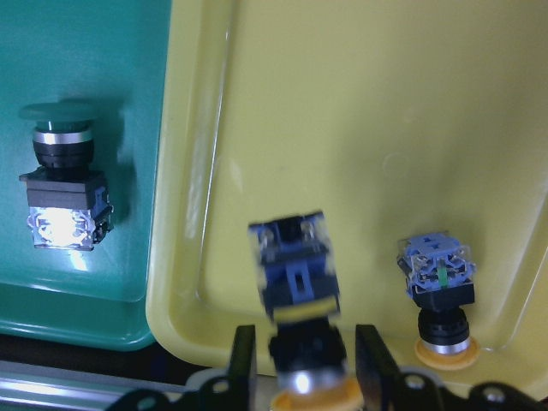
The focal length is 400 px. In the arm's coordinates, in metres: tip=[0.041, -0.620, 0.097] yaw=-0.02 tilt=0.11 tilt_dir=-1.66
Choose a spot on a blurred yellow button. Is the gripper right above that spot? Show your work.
Blurred yellow button: at (294, 278)
Spot straight below the gripper: (305, 348)
Error right in the image ≈ -0.004 m
Error up in the image ≈ 0.028 m
Image right, in the arm's axes = (cos(yaw), sin(yaw)) = (cos(-0.02), sin(-0.02)) = (1.000, -0.020)
Image up, in the arm's axes = (-sin(yaw), cos(yaw)) = (0.020, 1.000)
Move = error right × image right + error up × image up = -0.004 × (1.000, -0.020) + 0.028 × (0.020, 1.000) = (-0.003, 0.028) m
Target = tip + move = (0.041, -0.620) + (-0.003, 0.028) = (0.038, -0.592) m
Distance to move = √((-0.003)² + 0.028²) = 0.028 m
Lined up (within 0.02 m)? 0.028 ≥ 0.02, so no
